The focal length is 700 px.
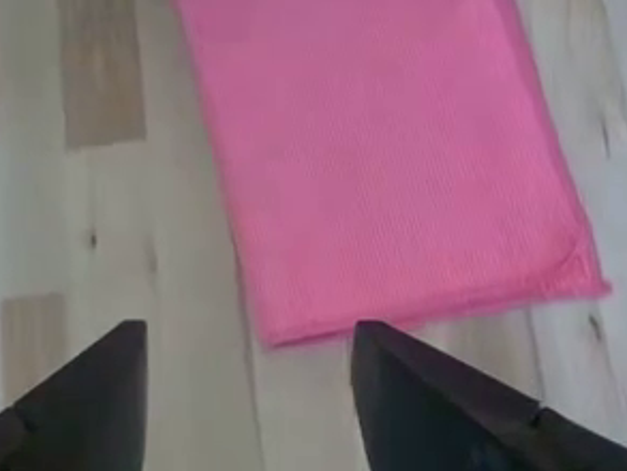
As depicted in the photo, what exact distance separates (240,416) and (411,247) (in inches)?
4.32

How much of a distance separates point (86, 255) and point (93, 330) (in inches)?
1.52

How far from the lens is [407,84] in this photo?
0.320 metres

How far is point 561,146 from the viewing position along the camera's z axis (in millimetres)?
324

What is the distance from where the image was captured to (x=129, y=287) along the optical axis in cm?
33.9

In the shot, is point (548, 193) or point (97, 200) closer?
point (548, 193)

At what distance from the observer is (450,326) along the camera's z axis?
319mm

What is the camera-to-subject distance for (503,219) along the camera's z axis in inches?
12.09

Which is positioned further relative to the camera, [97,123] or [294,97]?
[97,123]

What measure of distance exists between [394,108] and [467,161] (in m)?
0.039

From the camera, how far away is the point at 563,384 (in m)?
0.310

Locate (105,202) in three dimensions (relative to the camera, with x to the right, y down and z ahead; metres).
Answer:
(-0.108, -0.017, 0.348)

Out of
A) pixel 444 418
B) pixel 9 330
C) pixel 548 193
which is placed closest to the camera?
pixel 444 418

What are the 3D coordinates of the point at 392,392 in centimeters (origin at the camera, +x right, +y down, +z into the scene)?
(1.0, 2.0, 9.2)

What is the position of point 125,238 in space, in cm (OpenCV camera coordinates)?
(-9.6, 0.2, 34.3)

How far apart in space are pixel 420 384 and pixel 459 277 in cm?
22.4

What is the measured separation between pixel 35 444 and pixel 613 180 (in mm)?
302

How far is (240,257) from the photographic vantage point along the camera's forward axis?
334mm

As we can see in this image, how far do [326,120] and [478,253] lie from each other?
0.087 meters

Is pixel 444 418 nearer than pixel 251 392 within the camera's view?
Yes

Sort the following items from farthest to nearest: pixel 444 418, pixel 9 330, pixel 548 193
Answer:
pixel 9 330 → pixel 548 193 → pixel 444 418

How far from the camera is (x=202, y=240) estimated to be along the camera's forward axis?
33.8 cm

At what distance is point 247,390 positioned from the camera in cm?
32.5
